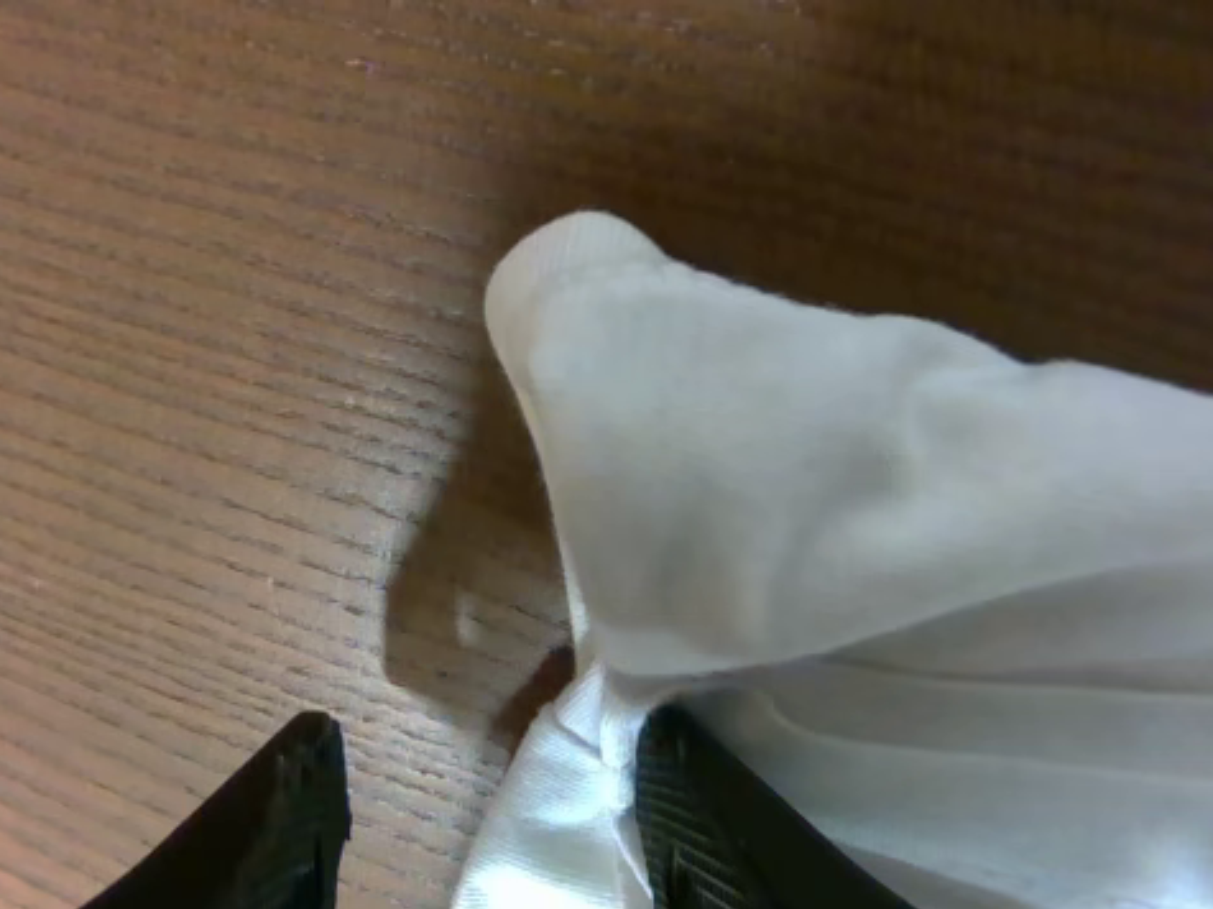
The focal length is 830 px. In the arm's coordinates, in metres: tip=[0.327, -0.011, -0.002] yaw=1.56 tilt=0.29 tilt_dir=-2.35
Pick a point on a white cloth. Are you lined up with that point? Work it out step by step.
White cloth: pixel (933, 550)
Where the gripper would land: (507, 700)
Offset right in the picture ≈ 0.045 m
Offset up in the picture ≈ 0.027 m
Picture right, in the arm's axes = (cos(yaw), sin(yaw)) = (cos(1.56), sin(1.56)) = (0.011, 1.000)
Picture up, in the arm's axes = (-sin(yaw), cos(yaw)) = (-1.000, 0.011)
Move = offset right × picture right + offset up × picture up = 0.045 × (0.011, 1.000) + 0.027 × (-1.000, 0.011) = (-0.027, 0.045) m
New position = tip + move = (0.327, -0.011) + (-0.027, 0.045) = (0.300, 0.034) m
Length of the move = √((-0.027)² + 0.045²) = 0.052 m
Lined up (within 0.02 m)? 0.052 ≥ 0.02, so no
